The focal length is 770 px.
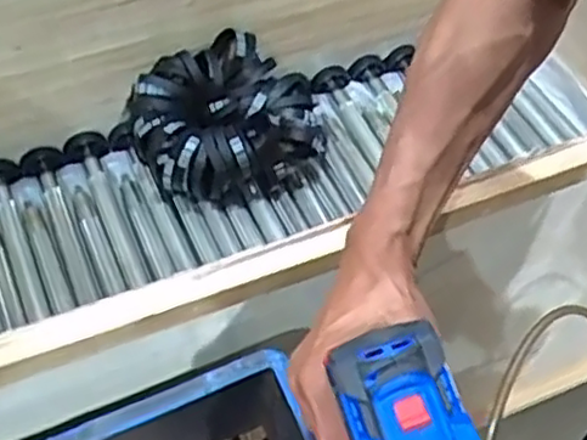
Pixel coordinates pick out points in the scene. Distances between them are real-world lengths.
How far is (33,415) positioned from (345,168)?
0.707 meters

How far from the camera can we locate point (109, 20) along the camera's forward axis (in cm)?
112.2

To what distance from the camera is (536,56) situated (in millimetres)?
490

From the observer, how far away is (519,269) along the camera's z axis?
0.872 meters

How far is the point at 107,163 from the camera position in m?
1.208

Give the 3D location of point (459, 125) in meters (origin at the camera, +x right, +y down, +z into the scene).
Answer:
(0.101, -0.057, 0.468)

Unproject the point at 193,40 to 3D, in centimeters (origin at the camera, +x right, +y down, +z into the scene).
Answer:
(-15.9, -28.6, 122.3)

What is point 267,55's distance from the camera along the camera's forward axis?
1301 mm

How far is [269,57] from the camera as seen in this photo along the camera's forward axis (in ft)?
4.156

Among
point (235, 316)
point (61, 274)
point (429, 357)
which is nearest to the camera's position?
point (429, 357)

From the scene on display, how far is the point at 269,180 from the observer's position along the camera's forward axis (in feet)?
3.779

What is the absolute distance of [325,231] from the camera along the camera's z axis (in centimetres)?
61.3

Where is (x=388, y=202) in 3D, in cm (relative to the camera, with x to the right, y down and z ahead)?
(5.6, -1.0, 45.7)

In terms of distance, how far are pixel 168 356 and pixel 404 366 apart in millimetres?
366

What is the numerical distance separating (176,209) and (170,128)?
12.2 cm

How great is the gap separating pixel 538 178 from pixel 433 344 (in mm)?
340

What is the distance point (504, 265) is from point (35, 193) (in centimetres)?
70.4

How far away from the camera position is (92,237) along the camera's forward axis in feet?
3.734

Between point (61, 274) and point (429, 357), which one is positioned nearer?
point (429, 357)

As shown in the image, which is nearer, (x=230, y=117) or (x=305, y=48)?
(x=230, y=117)

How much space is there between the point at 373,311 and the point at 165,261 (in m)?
0.762

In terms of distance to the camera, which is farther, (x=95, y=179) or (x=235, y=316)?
(x=95, y=179)

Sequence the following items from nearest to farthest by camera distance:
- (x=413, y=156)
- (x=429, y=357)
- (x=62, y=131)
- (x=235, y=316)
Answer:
(x=429, y=357), (x=413, y=156), (x=235, y=316), (x=62, y=131)
